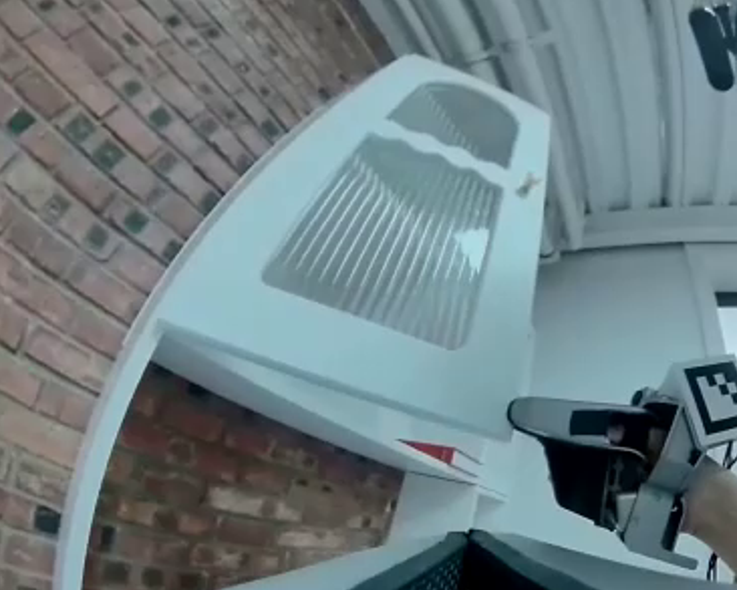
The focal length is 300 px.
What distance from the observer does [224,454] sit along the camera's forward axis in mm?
513

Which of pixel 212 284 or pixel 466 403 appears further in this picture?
pixel 212 284

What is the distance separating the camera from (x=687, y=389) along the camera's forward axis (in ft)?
0.411

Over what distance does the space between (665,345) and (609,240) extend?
0.688 m

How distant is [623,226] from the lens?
133.8 cm

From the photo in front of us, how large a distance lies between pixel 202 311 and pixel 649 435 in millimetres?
354

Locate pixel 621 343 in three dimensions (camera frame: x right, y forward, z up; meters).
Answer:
(1.135, 1.074, -0.160)

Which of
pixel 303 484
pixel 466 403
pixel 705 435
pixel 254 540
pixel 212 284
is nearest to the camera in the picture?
pixel 705 435

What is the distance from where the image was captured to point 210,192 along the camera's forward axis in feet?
1.950

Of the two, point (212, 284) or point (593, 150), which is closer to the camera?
point (212, 284)

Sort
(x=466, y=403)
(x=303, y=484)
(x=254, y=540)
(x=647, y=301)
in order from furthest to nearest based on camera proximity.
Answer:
(x=647, y=301) > (x=303, y=484) > (x=254, y=540) > (x=466, y=403)

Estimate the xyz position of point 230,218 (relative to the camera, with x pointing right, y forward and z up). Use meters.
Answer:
(-0.124, 0.286, 0.071)

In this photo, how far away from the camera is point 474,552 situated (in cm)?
7.2

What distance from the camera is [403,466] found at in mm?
632

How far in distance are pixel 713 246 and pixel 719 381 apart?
1.852 m

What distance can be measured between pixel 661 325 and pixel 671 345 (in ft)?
0.390

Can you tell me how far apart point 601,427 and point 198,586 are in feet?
2.299

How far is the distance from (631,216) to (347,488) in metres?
1.920

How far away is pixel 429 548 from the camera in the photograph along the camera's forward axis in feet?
0.241

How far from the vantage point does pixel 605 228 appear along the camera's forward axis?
1.402 metres

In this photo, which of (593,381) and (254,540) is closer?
(254,540)

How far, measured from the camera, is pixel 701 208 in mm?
1093

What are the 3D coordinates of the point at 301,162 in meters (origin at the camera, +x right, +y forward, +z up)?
(-0.075, 0.342, 0.143)
